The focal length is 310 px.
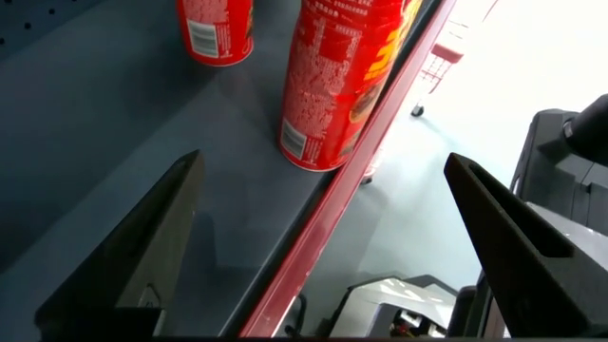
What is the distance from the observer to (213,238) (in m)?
0.222

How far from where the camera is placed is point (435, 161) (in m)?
1.422

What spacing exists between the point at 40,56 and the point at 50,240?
0.594 ft

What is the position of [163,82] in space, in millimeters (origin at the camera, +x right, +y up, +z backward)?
(-129, 88, -283)

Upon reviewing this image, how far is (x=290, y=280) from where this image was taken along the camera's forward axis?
0.227 m

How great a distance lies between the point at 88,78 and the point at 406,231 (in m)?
1.161

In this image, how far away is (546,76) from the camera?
71.66 inches

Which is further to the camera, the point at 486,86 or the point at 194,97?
the point at 486,86

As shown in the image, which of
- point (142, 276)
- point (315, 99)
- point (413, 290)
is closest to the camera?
point (142, 276)

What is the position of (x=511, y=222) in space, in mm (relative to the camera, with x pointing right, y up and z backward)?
(58, -13, -87)

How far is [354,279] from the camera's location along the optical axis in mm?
1108

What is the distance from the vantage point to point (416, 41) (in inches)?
14.16

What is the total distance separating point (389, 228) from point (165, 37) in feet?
3.560

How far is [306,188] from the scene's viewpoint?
25.0 cm

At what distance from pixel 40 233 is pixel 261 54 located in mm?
237

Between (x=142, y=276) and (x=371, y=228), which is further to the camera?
(x=371, y=228)

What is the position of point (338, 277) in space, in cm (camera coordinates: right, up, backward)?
(12.0, -35.3, -110.2)

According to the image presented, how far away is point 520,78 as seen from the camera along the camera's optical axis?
1.787 m

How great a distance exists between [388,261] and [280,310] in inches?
39.91

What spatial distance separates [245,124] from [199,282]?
13.4 centimetres

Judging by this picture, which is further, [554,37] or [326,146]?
[554,37]

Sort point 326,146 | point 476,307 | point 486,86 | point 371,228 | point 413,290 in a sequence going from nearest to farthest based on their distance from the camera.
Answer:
point 326,146
point 476,307
point 413,290
point 371,228
point 486,86

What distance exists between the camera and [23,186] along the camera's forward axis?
0.224 m
